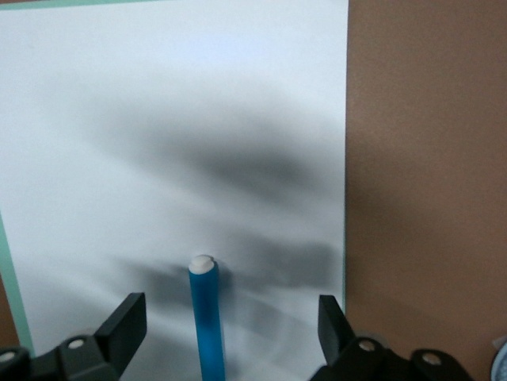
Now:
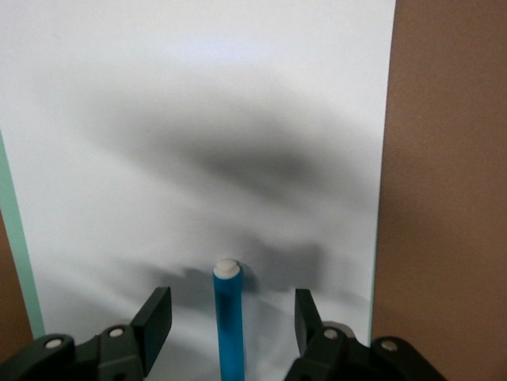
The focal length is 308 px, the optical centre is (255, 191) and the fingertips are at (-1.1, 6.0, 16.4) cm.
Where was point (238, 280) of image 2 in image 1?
[213, 275]
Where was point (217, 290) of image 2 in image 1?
[193, 286]
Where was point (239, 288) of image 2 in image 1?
[215, 282]
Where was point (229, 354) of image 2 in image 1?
[208, 344]
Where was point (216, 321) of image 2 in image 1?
[194, 315]
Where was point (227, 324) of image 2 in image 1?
[205, 317]
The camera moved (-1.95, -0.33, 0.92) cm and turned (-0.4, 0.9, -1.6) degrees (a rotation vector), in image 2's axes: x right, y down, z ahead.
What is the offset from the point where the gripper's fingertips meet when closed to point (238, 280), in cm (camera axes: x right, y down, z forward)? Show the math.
Same point in image 1: (213, 275)
Lens distortion: small
With the camera's turn undone = (213, 275) rotated by (0.4, -0.9, 1.6) degrees = (206, 272)
Disparity in x = 206 - 238 = -32 px
Pixels from centre = 206 - 255 = -49 px
Depth = (focal length × move right - pixels from centre × move ahead) / disparity = (308 × (-1.95) - (-49) × 0.92) / (-32) = (-600.6 - (-45.08)) / (-32) = -555.52 / (-32) = 17.4 cm
Right of the camera = (x - centre x) × depth / focal length = (238 - 255) × 17.4 / 308 = -1.0 cm
Down from the camera = (y - centre y) × depth / focal length = (280 - 191) × 17.4 / 308 = 5.0 cm
Offset = (right, down, depth) - fingertips = (-1.0, 5.0, 17.4) - (-1.1, 6.0, 16.4) = (0.1, -1.0, 1.0) cm
Between the fingers? maybe
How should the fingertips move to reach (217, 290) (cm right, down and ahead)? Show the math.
Same point in image 1: (193, 286)
Lens distortion: small
With the camera's turn undone = (193, 286) rotated by (0.4, -0.9, 1.6) degrees = (185, 282)
Disparity in x = 185 - 217 = -32 px
Pixels from centre = 185 - 255 = -70 px
Depth = (focal length × move right - pixels from centre × move ahead) / disparity = (308 × (-1.95) - (-70) × 0.92) / (-32) = (-600.6 - (-64.4)) / (-32) = -536.2 / (-32) = 16.8 cm
Right of the camera = (x - centre x) × depth / focal length = (217 - 255) × 16.8 / 308 = -2.1 cm
Down from the camera = (y - centre y) × depth / focal length = (290 - 191) × 16.8 / 308 = 5.4 cm
Offset = (right, down, depth) - fingertips = (-2.1, 5.4, 16.8) - (-1.1, 6.0, 16.4) = (-1.0, -0.6, 0.4) cm
Between the fingers? yes
